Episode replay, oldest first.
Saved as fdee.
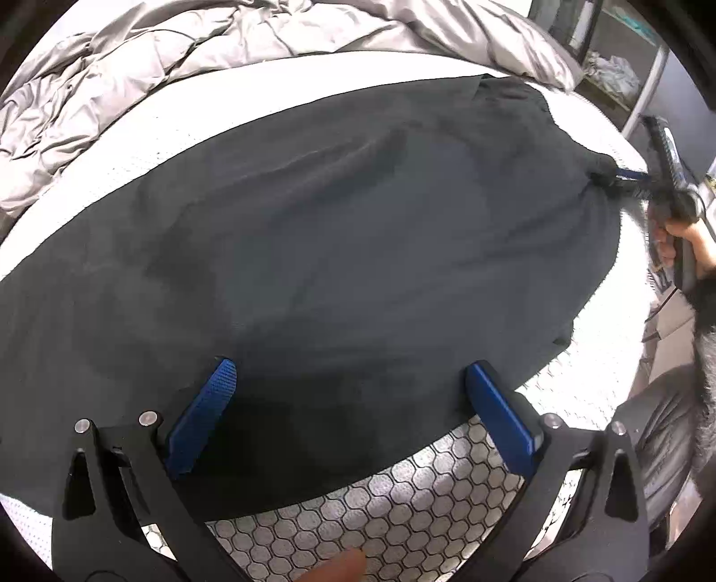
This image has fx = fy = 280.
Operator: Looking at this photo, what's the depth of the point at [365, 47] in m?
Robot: I'd estimate 0.399 m.
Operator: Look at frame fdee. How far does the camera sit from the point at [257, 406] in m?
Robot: Looks like 0.105 m.
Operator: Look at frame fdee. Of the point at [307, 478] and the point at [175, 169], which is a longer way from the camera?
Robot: That would be the point at [175, 169].
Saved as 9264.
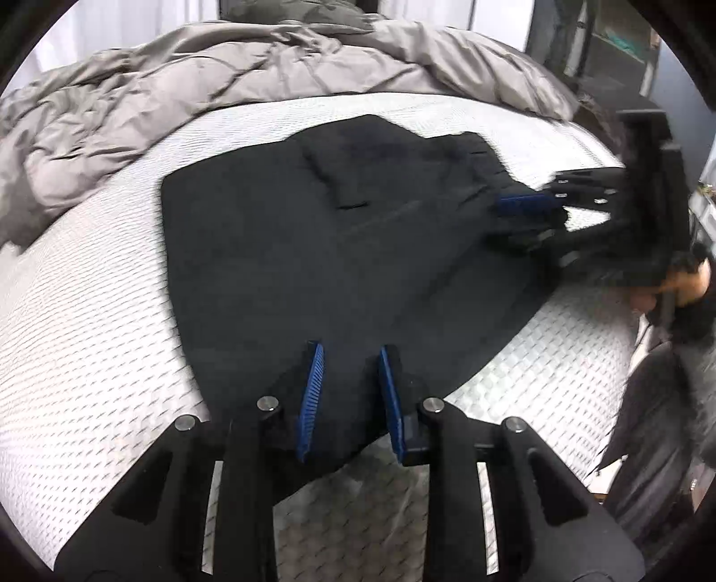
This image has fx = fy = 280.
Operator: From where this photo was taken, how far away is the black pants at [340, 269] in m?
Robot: The black pants at [340, 269] sits about 0.154 m away.
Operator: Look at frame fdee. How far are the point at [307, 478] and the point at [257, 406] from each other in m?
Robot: Around 0.038 m, point to point.
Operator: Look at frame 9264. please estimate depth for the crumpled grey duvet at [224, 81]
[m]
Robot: The crumpled grey duvet at [224, 81] sits about 0.386 m away.
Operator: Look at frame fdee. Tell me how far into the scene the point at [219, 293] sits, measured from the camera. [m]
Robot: About 0.131 m from the camera.
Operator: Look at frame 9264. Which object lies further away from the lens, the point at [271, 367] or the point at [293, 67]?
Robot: The point at [293, 67], it's more distant.
